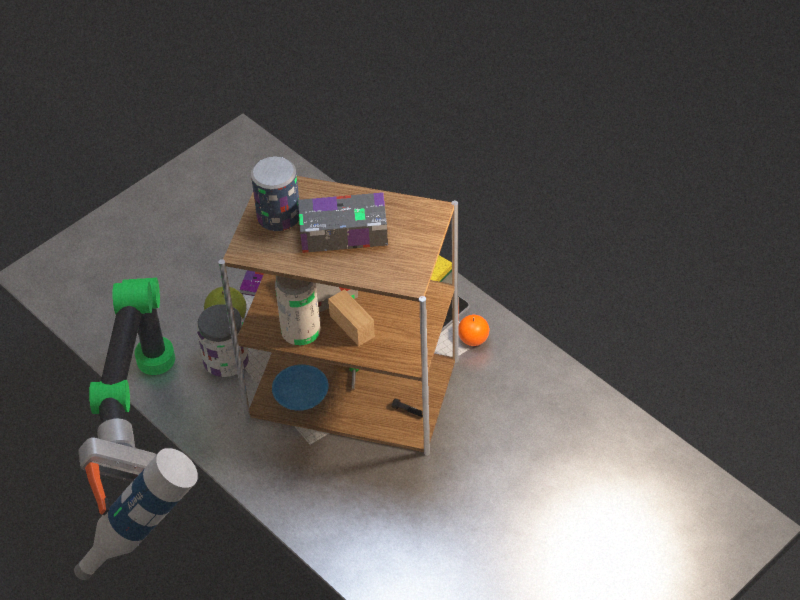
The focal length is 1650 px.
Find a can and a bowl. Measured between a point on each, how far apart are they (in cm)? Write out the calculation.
Can: pixel (275, 193), depth ≈ 268.6 cm
Bowl: pixel (300, 387), depth ≈ 307.3 cm
Difference across the image ≈ 33.7 cm
Depth difference = 307.3 − 268.6 = 38.7 cm
Straight-line distance = √(difference across the image² + depth difference²) = √(33.7² + 38.7²) = 51.3 cm
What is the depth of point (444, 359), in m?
3.11
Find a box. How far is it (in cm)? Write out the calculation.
Location: (343, 222)
Edges: (300, 226), (385, 218)
Apparent size = √((385 − 300)² + (226 − 218)²) = 85 px
Real size ≈ 13.9 cm
Distance = focal length × real size ÷ apparent size = 1650 × 13.9 ÷ 85 = 269.8 cm
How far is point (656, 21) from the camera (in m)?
4.71
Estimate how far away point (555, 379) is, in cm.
308.5
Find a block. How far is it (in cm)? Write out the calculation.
Location: (351, 317)
Edges: (332, 297), (371, 338)
Apparent size = √((371 − 332)² + (338 − 297)²) = 57 px
Real size ≈ 10.0 cm
Distance = focal length × real size ÷ apparent size = 1650 × 10.0 ÷ 57 = 289.5 cm
